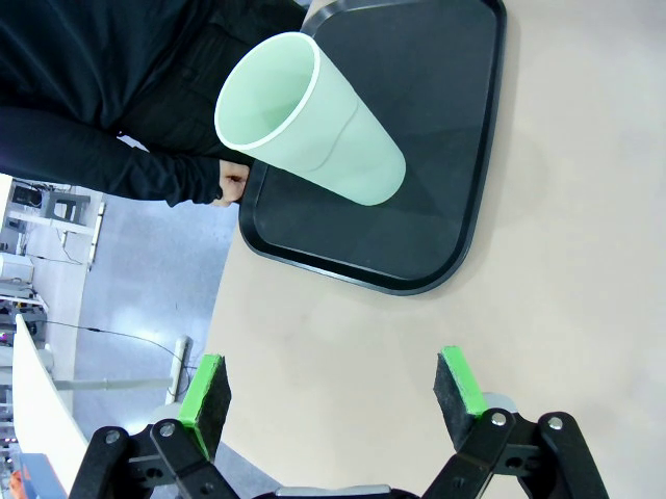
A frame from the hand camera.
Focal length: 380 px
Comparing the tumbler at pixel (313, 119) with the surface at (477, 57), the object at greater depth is the surface at (477, 57).
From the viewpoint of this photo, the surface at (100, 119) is 0.44 m away.
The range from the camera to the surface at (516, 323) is 0.26 m.
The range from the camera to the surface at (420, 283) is 0.30 m.
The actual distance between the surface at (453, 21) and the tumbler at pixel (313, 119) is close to 0.24 m.
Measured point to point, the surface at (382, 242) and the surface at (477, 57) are 0.20 m apart.
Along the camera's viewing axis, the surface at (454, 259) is 0.29 m out.
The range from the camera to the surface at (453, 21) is 0.33 m.
